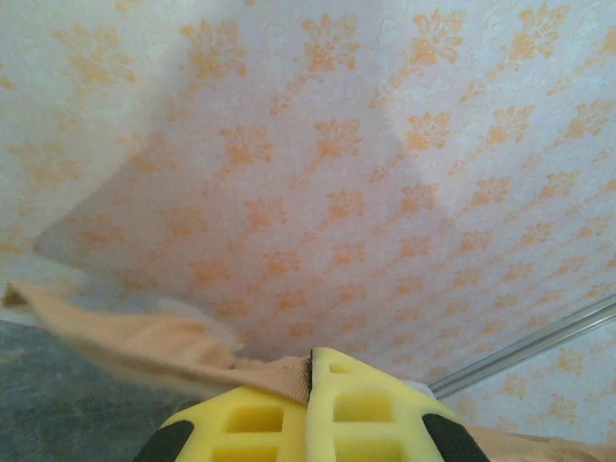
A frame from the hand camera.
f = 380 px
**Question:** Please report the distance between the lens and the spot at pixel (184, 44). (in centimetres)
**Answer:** Around 29.6 centimetres.

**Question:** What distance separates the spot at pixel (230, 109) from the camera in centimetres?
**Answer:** About 34.1 centimetres from the camera.

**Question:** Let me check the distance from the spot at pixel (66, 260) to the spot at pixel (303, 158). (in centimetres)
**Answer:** roughly 30.5 centimetres

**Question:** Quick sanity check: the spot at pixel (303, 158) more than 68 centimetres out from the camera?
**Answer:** No

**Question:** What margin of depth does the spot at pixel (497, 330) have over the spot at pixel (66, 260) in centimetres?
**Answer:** I'd say 32.6 centimetres.

